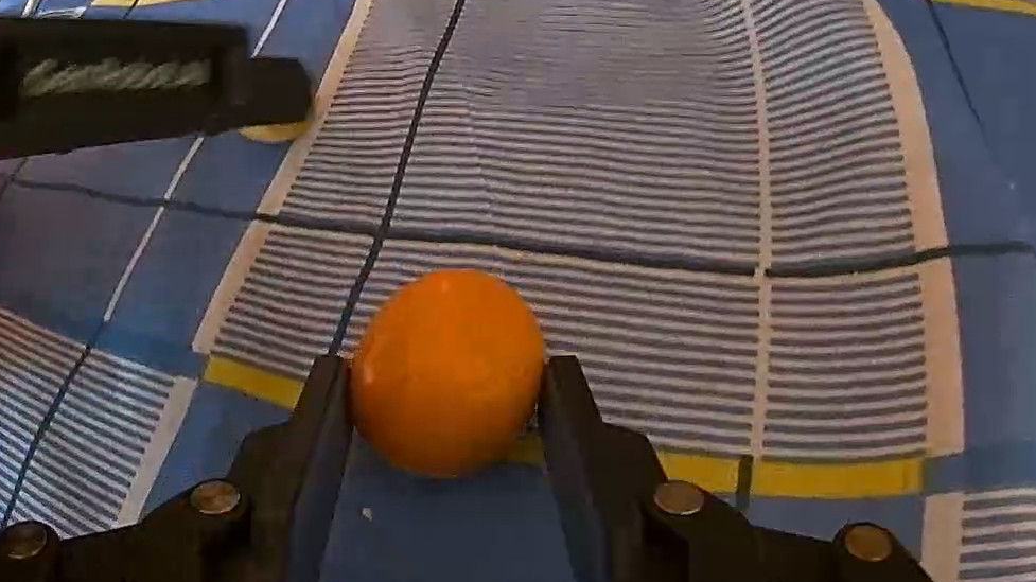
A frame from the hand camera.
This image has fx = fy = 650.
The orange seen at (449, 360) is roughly 1.3 inches across.
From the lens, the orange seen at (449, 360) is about 4.4 inches away.
